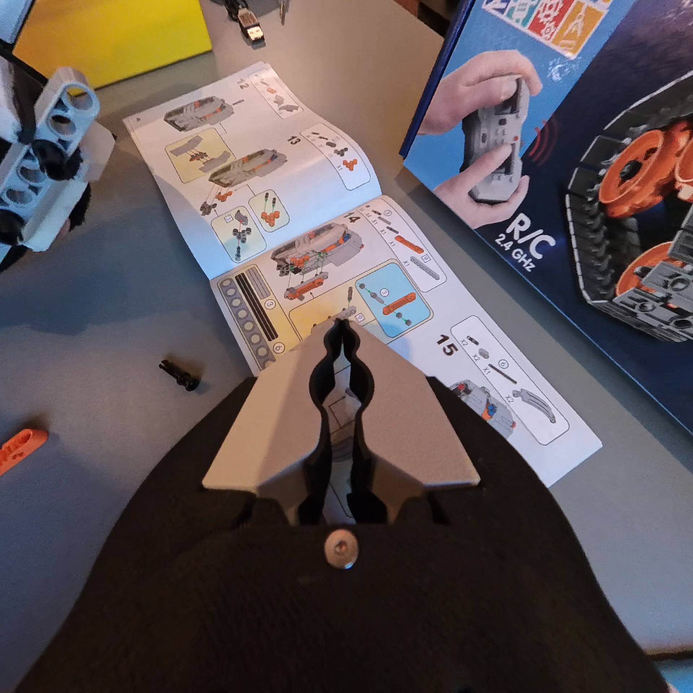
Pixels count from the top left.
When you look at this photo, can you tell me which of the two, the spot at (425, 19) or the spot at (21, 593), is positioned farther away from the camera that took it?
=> the spot at (425, 19)
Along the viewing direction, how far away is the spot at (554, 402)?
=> about 0.143 metres
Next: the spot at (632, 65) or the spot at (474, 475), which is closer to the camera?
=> the spot at (474, 475)
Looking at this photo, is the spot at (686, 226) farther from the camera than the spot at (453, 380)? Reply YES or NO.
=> NO
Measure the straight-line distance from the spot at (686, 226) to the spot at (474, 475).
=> about 0.114 metres
